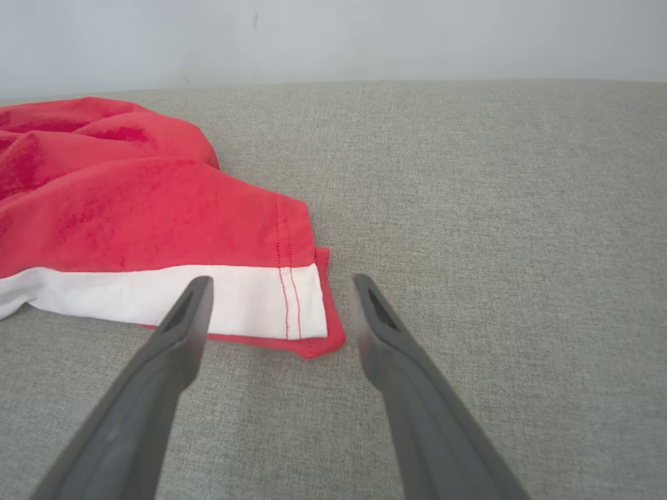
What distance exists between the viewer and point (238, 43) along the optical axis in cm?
42.6

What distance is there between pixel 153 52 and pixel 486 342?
1.700 feet

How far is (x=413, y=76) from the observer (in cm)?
43.6

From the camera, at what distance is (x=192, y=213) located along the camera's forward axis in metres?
0.172

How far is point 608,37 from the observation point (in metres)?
0.381

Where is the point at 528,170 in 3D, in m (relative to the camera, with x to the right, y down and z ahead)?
(0.120, -0.049, 0.227)

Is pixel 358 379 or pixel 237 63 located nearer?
pixel 358 379

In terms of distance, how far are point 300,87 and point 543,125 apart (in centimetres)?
19.1

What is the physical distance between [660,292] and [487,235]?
0.275 ft

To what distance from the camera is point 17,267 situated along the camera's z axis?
0.162m

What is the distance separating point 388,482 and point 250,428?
0.199ft

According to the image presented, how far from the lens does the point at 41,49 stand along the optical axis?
1.445 feet

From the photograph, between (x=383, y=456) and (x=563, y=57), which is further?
(x=563, y=57)

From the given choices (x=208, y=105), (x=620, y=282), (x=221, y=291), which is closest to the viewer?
(x=221, y=291)

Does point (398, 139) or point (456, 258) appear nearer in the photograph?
point (456, 258)

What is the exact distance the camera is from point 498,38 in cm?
39.5

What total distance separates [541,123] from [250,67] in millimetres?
351

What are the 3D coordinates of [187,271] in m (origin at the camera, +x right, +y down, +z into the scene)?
(-0.072, 0.011, 0.162)

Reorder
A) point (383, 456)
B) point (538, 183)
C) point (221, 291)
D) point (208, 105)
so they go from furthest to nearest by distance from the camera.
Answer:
point (208, 105) > point (538, 183) > point (221, 291) > point (383, 456)

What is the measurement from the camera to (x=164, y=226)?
16.9 centimetres

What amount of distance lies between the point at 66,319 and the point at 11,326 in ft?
0.117

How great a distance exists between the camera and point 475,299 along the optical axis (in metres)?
0.174

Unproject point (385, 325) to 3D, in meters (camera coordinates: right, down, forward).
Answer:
(0.014, 0.020, 0.089)
